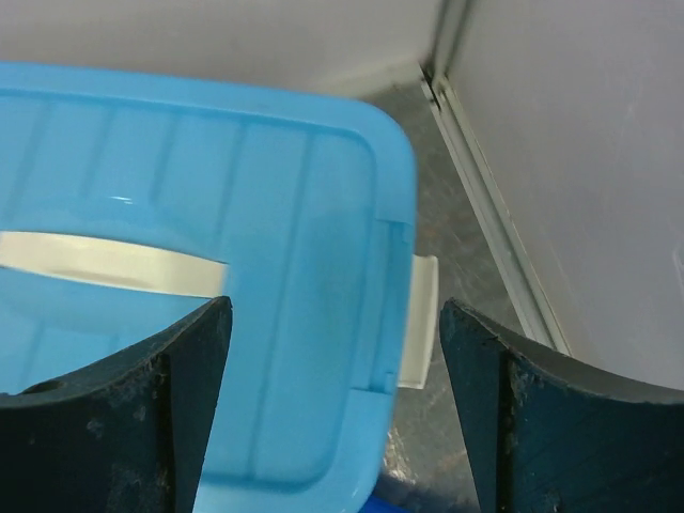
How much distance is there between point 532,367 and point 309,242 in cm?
15.9

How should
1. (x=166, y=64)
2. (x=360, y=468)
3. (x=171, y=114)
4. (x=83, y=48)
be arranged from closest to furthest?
1. (x=360, y=468)
2. (x=171, y=114)
3. (x=83, y=48)
4. (x=166, y=64)

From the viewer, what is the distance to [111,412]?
72 millimetres

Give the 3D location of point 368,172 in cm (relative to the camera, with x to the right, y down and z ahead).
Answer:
(1.6, -4.9, 23.9)

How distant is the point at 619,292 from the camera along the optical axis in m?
0.322

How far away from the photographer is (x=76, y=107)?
0.837 ft

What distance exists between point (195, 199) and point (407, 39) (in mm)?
328

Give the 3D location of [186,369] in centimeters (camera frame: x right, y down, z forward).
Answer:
(-3.9, 2.8, 10.6)

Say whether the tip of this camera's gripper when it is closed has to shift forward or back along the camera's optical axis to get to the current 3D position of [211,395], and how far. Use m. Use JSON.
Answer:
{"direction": "back", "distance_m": 0.023}

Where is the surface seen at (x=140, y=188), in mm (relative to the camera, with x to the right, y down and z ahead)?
(-116, -40, 241)

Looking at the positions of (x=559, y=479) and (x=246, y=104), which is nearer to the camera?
(x=559, y=479)

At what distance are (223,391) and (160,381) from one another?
0.421 feet

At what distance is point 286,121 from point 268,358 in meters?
0.137

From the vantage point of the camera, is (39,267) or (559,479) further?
(39,267)

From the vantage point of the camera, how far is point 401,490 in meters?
0.361

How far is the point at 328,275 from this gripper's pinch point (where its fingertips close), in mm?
76

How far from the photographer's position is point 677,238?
10.11 inches

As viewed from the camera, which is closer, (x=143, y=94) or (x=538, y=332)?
(x=143, y=94)

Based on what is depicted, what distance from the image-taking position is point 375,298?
219mm

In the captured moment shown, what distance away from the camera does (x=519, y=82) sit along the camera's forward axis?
369 mm

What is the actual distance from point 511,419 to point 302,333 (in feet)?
0.452

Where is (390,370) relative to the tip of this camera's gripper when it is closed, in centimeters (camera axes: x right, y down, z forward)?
(2.7, 3.9, 6.0)

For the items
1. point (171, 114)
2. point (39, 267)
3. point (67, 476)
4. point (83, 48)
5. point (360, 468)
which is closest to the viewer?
point (67, 476)

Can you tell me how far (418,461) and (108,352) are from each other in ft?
0.901

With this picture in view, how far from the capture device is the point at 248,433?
0.206 m

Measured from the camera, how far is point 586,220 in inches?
13.43

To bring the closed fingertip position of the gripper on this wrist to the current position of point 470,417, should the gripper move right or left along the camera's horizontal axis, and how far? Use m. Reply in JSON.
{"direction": "right", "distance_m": 0.039}
